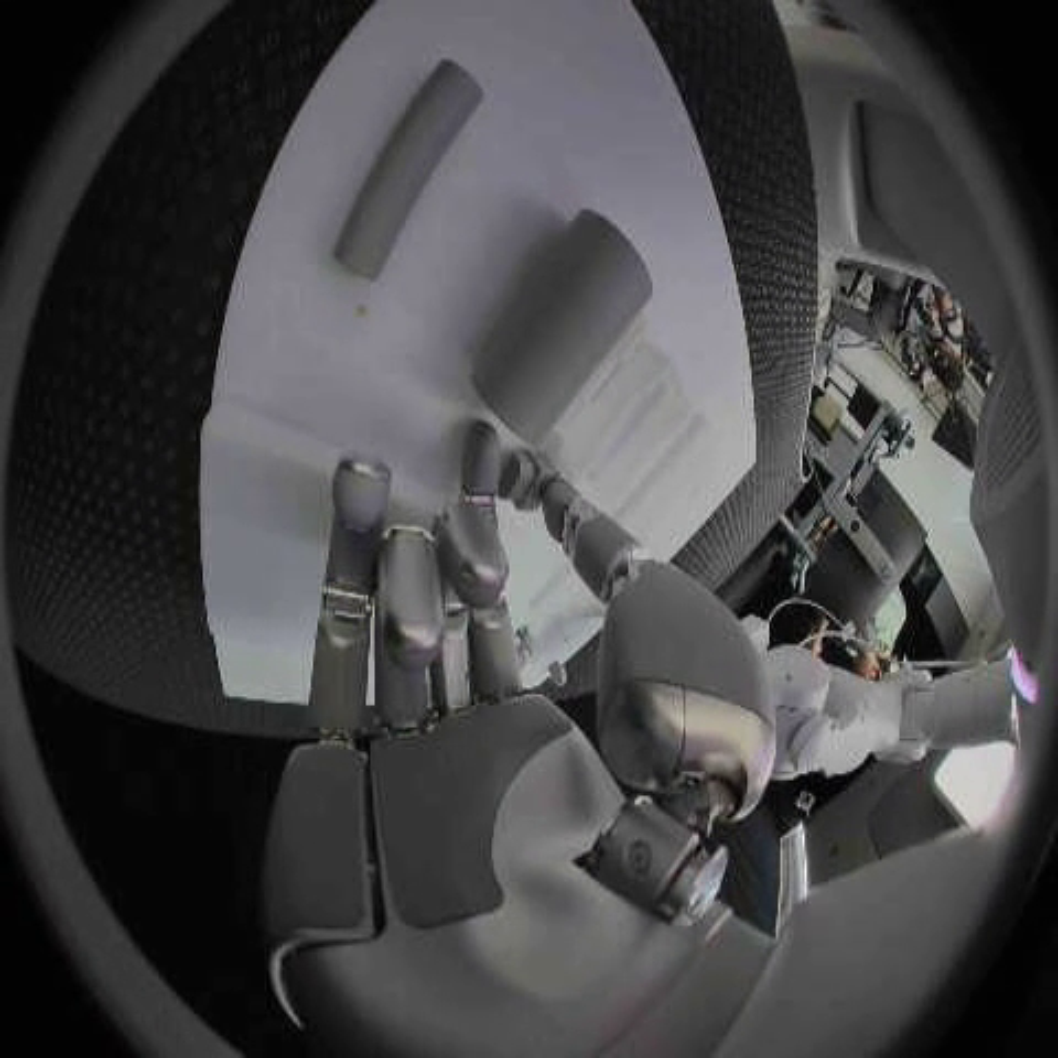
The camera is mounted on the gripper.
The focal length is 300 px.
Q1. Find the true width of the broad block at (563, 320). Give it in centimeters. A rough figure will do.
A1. 3 cm

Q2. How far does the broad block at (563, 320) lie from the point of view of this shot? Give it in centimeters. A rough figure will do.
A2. 8 cm

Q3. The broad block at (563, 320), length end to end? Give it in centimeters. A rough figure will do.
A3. 6 cm

